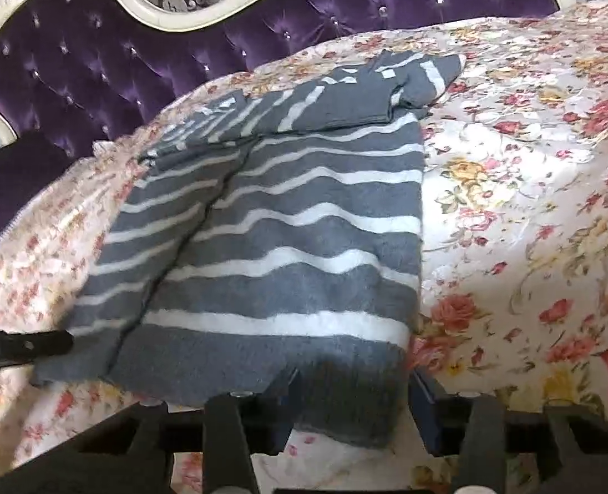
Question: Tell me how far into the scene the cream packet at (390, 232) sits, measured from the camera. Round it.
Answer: I can't see the cream packet here.

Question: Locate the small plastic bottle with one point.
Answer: No small plastic bottle in view, so I can't say.

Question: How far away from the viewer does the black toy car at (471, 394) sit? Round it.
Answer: I'd need a view that shows the black toy car, and this one doesn't.

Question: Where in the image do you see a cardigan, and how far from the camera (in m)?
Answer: (284, 228), 0.25 metres

